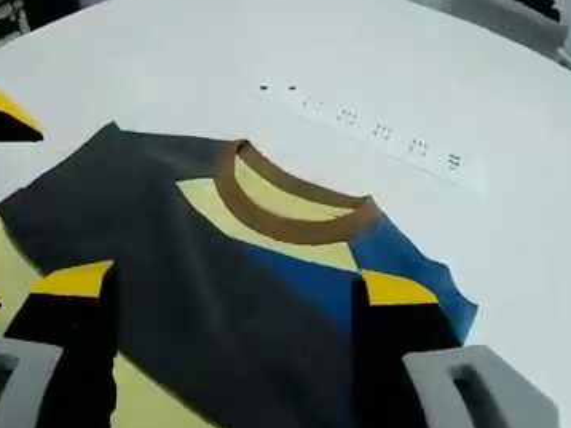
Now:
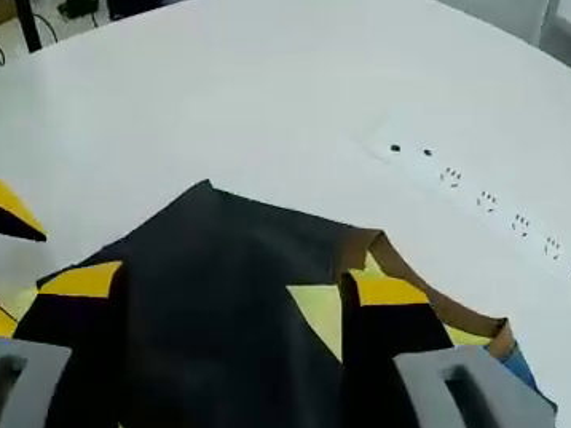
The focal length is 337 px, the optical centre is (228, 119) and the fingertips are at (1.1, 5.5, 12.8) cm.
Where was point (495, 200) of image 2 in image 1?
[390, 130]
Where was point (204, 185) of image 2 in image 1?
[111, 126]
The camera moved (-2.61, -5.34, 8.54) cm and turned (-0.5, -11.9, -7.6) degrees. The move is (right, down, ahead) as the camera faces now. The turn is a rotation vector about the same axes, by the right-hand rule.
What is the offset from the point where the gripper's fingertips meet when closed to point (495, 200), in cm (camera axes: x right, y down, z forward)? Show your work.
Same point in image 1: (390, 130)
Lens distortion: too large to triangulate
Depth by eye ≈ 22.3 cm
Right of the camera ≈ 23.7 cm
Down from the camera ≈ 7.2 cm
Offset = (right, down, depth) - fingertips = (23.7, 7.2, 22.3) - (1.1, 5.5, 12.8) = (22.6, 1.7, 9.5) cm
Between the fingers? no
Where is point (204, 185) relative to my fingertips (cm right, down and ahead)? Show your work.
Same point in image 1: (111, 126)
Lens distortion: small
Corrected for the turn = (111, 126) rotated by (0.5, 11.9, 7.6) degrees = (185, 113)
Shift in y = 113 - 185 = -72 px
Pixels from centre = 113 - 119 = -6 px
Depth = (focal length * move down - pixels from centre * move ahead) / shift = (337 * (-5.34) - (-6) * 8.54) / (-72) = (-1799.58 - (-51.24)) / (-72) = -1748.34 / (-72) = 24.3 cm
Right of the camera = (x - centre x) * depth / focal length = (204 - 228) * 24.3 / 337 = -1.7 cm
Down from the camera = (y - centre y) * depth / focal length = (185 - 119) * 24.3 / 337 = 4.8 cm
Offset = (right, down, depth) - fingertips = (-1.7, 4.8, 24.3) - (1.1, 5.5, 12.8) = (-2.8, -0.7, 11.5) cm
Between the fingers? no
